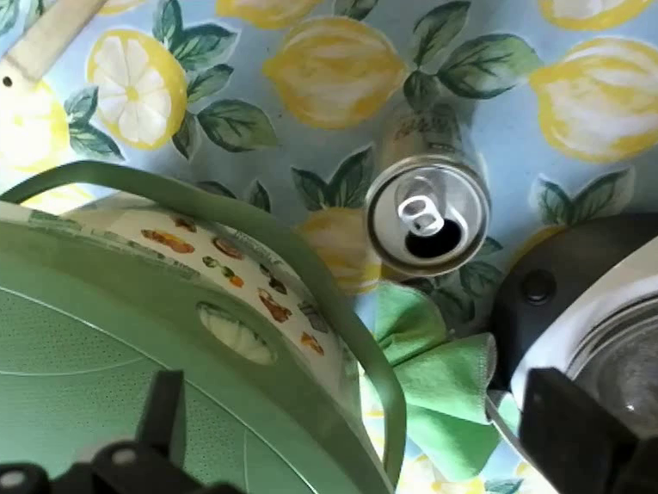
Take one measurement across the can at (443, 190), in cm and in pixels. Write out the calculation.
Physical size ≈ 4.9 cm
Edge pixels: (369, 190), (487, 190)
Size in pixels = 487 - 369 = 118 px
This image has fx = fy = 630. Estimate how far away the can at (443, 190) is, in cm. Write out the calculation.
Distance = focal length · physical size / size in pixels = 630 · 4.9 / 118 = 26.2 cm
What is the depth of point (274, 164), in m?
0.430
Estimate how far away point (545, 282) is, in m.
0.396
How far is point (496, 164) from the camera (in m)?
0.397
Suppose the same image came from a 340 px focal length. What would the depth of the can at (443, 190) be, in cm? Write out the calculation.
Distance = focal length · physical size / size in pixels = 340 · 4.9 / 118 = 14.1 cm
